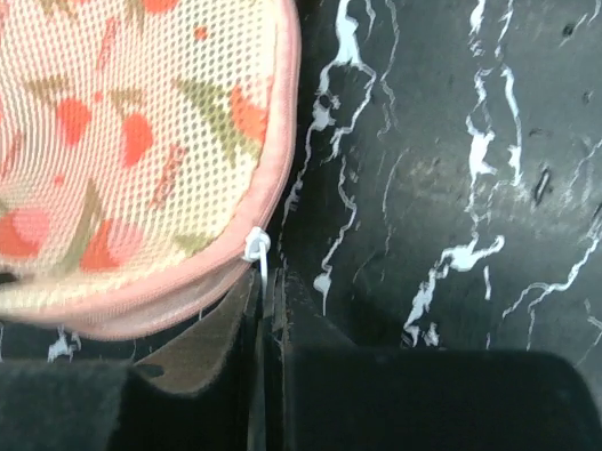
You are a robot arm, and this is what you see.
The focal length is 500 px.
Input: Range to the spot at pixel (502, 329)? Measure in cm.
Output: Depth: 17.9 cm.
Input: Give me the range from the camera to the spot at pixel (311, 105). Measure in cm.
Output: Estimated at 21.0 cm.
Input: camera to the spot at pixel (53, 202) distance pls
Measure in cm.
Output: Roughly 18.3 cm from the viewpoint.
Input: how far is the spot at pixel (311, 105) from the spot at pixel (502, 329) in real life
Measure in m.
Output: Approximately 0.116 m.
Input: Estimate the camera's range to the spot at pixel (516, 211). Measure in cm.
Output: Roughly 17.9 cm.
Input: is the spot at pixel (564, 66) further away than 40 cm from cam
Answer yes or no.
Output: no
